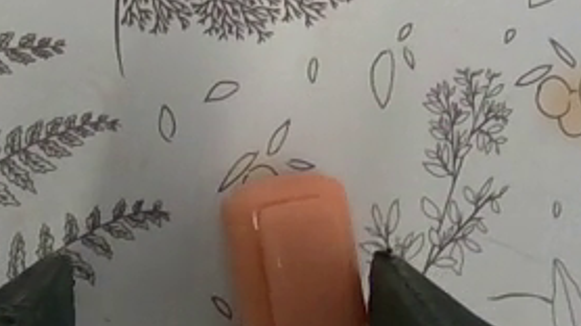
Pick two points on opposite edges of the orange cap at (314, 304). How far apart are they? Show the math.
Real size: about 2.2 cm
Edge pixels: (238, 317), (362, 296)
Size in the image = sqrt((362 - 238)^2 + (317 - 296)^2) = 126 px
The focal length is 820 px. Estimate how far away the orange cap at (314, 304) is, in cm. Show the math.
Depth = focal length * real size / size in the image = 820 * 2.2 / 126 = 14.3 cm
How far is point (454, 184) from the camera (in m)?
0.162
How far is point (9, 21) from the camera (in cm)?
15.5
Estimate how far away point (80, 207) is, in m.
0.155
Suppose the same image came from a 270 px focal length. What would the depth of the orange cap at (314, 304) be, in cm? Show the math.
Depth = focal length * real size / size in the image = 270 * 2.2 / 126 = 4.7 cm
